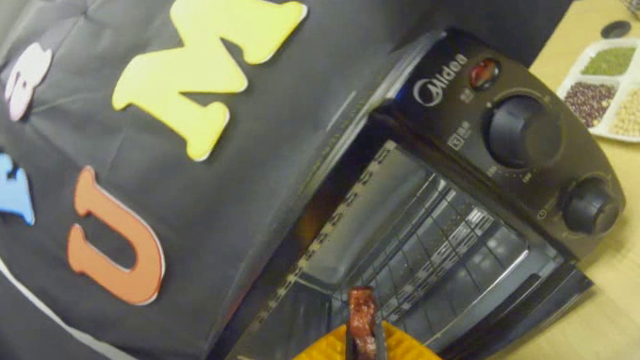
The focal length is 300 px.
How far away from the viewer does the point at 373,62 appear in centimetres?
47.4

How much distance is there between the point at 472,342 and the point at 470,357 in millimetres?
16

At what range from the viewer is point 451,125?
120 mm

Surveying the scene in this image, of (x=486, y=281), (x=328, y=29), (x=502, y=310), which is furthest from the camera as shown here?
(x=328, y=29)

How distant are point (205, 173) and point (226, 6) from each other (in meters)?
0.381

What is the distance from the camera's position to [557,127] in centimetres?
10.7

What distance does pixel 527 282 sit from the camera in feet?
0.527

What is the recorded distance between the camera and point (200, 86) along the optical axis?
50.8 cm

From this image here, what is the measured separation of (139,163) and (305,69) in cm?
38.3

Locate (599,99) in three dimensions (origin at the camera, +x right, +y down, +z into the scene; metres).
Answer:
(0.275, -0.107, 0.196)

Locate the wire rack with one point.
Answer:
[443,245]

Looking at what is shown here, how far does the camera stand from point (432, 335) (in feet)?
0.675

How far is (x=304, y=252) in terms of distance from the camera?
15.2 centimetres

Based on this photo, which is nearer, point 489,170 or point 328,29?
point 489,170

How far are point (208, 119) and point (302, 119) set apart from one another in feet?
0.568

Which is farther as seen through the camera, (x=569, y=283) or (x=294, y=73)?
(x=294, y=73)

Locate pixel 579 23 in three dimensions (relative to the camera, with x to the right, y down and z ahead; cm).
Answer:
(40.2, -32.3, 28.6)

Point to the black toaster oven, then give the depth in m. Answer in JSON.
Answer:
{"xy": [471, 174], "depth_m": 0.127}

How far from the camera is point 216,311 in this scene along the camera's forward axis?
565 mm
